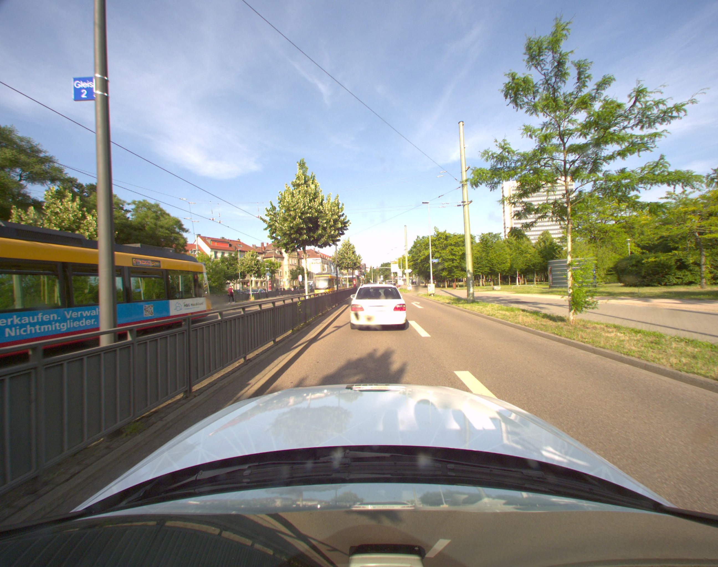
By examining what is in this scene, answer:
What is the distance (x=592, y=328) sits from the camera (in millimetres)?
6856

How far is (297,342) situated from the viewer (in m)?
6.42

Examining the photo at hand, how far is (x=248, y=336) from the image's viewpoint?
191 inches

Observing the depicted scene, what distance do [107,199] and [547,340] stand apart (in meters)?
8.38

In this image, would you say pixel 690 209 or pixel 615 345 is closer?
pixel 615 345

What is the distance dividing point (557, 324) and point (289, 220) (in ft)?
31.4

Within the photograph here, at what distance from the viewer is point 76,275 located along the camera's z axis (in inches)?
306

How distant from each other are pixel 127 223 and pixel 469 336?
31688mm

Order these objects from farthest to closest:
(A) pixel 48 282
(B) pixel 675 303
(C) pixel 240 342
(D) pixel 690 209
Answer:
(D) pixel 690 209 → (B) pixel 675 303 → (A) pixel 48 282 → (C) pixel 240 342

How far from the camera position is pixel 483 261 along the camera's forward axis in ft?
145

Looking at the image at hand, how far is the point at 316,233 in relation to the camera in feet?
36.7

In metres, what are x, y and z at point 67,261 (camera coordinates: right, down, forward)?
(-8.28, -0.56, 7.50)

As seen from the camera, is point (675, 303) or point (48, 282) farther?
point (675, 303)

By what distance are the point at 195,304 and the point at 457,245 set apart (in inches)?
1500

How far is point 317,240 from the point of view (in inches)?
487

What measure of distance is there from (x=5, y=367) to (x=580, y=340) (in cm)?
829

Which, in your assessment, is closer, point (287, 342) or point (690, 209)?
point (287, 342)

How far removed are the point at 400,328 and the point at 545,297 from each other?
13.2 metres

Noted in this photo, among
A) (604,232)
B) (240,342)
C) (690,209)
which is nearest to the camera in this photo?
(240,342)

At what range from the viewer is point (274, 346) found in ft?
19.2

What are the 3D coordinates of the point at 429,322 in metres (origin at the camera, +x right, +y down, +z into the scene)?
(2.43, 1.48, 10.00)

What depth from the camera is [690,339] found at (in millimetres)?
5192

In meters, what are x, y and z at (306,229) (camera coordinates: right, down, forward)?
(-2.35, -2.10, 11.02)
